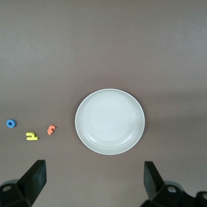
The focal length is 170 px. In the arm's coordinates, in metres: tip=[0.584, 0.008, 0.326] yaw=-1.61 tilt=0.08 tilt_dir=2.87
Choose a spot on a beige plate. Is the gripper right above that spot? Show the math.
Beige plate: pixel (110, 121)
Going straight down, the gripper lands at: (104, 103)
Offset right in the image: about 0.015 m
Offset up in the image: about -0.057 m
Image right, in the arm's axes = (cos(yaw), sin(yaw)) = (cos(-1.61), sin(-1.61)) = (-0.039, -0.999)
Image up, in the arm's axes = (-sin(yaw), cos(yaw)) = (0.999, -0.039)
Move = offset right * image right + offset up * image up = 0.015 * (-0.039, -0.999) + (-0.057) * (0.999, -0.039) = (-0.058, -0.013) m
New position = tip + move = (0.584, 0.008) + (-0.058, -0.013) = (0.526, -0.005) m
Distance to move = sqrt((-0.058)^2 + (-0.013)^2) = 0.059 m
Lined up (within 0.02 m)? 0.059 >= 0.02, so no
